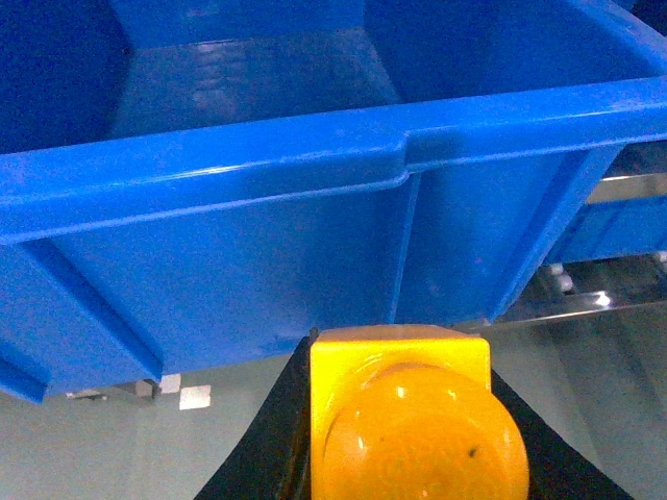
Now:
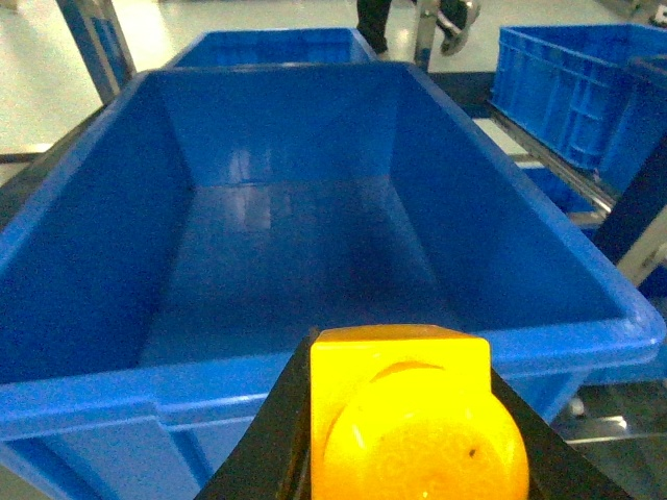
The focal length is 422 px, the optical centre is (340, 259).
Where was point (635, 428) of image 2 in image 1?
[619, 301]
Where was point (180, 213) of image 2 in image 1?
[116, 75]
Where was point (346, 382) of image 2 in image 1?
moved
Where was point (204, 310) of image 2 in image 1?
hidden
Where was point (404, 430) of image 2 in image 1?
moved
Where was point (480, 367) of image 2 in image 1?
on the gripper
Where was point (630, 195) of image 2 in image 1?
out of view
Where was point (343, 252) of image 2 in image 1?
[309, 109]
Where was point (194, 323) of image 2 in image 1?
hidden
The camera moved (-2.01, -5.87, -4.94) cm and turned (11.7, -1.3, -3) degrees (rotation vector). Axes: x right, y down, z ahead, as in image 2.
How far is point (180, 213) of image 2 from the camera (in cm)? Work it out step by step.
In image 1: (116, 75)
Lens distortion: small
Corrected for the turn = (116, 75) rotated by (-11.7, 1.3, 3) degrees = (149, 162)
Shift in y = 162 - 213 = -51 px
Pixels from centre = 162 - 259 = -97 px
Depth = (focal length * move down - pixels from centre * move ahead) / shift = (422 * (-5.87) - (-97) * (-4.94)) / (-51) = (-2477.14 - 479.18) / (-51) = -2956.32 / (-51) = 58.0 cm
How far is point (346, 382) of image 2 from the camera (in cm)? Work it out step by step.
In image 1: it moved, so can't triangulate
Depth: about 7.0 cm
